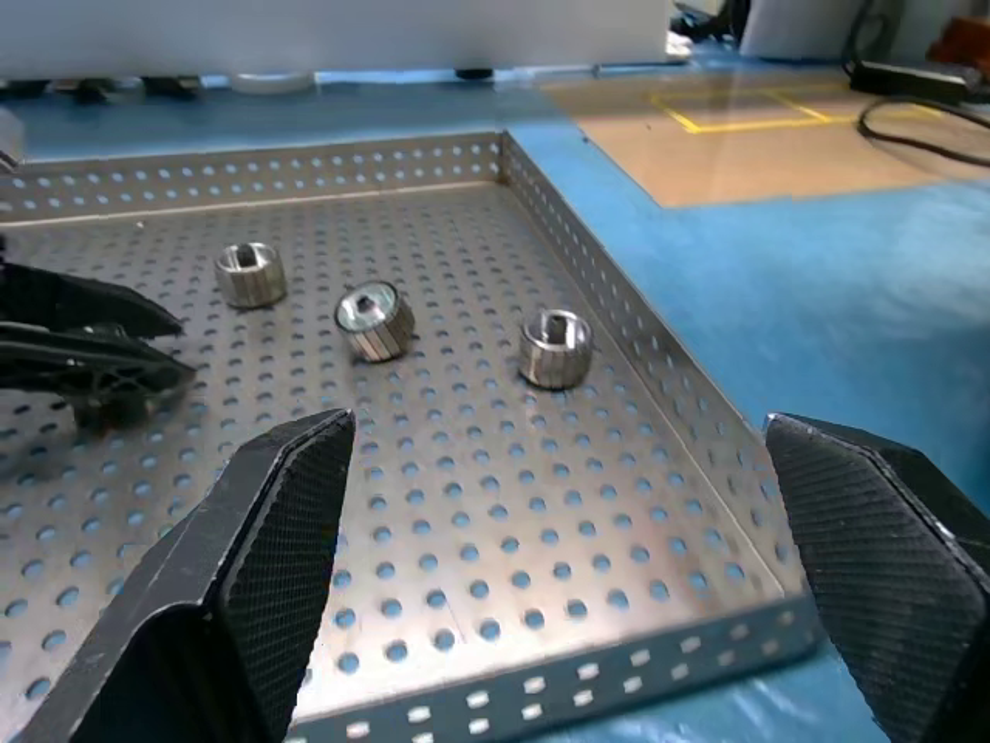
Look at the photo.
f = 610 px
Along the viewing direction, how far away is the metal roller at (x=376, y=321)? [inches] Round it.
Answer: 11
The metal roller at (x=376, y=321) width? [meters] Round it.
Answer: 0.03
